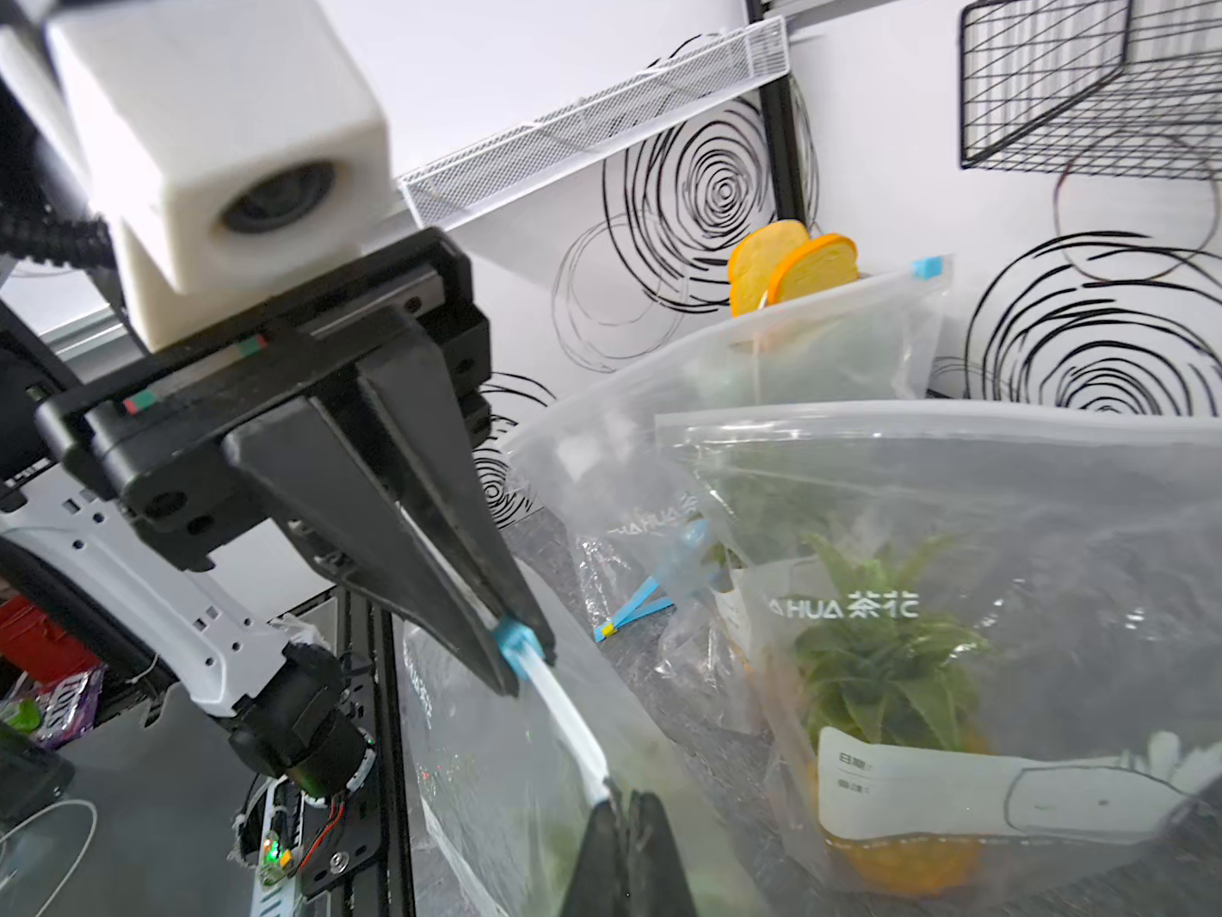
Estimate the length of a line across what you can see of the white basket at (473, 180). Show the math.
Actual size ≈ 46.4 cm
Edges: (410, 208), (786, 42)
Size in pixels = √((786 − 410)² + (208 − 42)²) = 411 px
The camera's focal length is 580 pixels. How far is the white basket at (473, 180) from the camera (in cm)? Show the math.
Distance = focal length × actual size ÷ size in pixels = 580 × 46.4 ÷ 411 = 65.5 cm
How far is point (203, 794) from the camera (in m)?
0.59
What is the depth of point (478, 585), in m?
0.14
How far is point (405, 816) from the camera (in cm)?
50.0
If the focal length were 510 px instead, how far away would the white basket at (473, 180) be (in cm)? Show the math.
Distance = focal length × actual size ÷ size in pixels = 510 × 46.4 ÷ 411 = 57.6 cm
